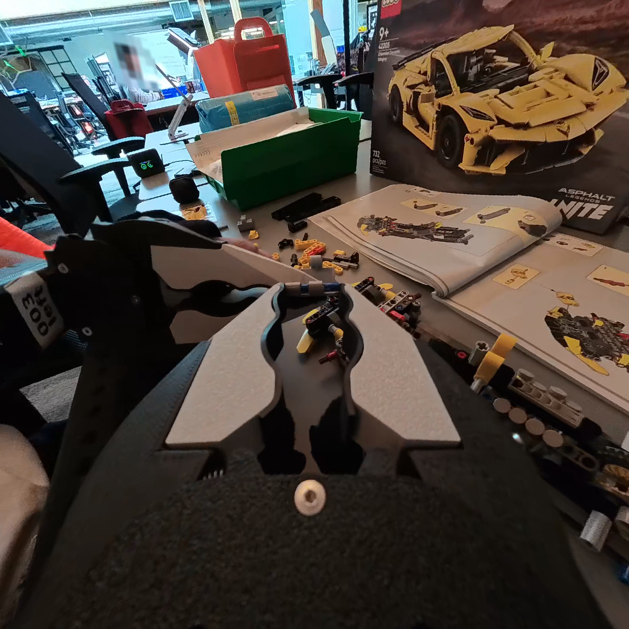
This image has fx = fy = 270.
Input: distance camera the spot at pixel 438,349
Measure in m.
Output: approximately 0.183 m
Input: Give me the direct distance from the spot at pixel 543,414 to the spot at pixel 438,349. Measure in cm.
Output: approximately 6.3 cm
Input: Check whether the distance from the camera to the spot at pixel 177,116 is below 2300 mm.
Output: yes
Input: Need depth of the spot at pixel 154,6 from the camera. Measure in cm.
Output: approximately 445.9 cm
